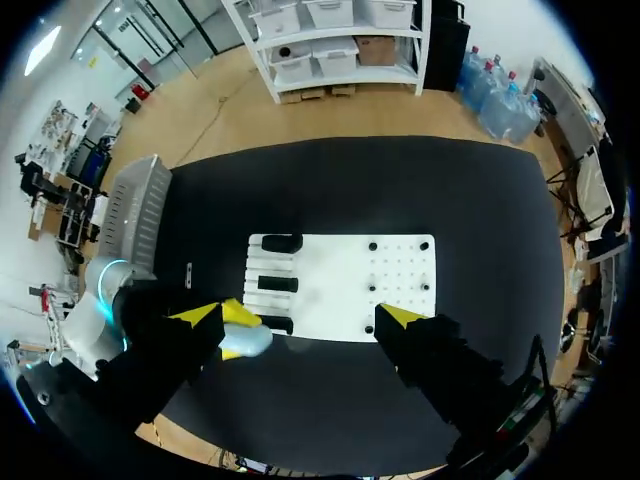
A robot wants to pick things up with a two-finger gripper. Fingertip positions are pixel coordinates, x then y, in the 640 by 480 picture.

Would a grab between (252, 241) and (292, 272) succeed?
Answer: No

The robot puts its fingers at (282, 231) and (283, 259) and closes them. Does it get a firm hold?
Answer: Yes

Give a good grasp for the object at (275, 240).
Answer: [[283, 261], [287, 230]]

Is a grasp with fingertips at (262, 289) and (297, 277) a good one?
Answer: No

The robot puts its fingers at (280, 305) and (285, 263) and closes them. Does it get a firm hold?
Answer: Yes

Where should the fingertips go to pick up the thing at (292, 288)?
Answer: [[281, 297], [282, 270]]

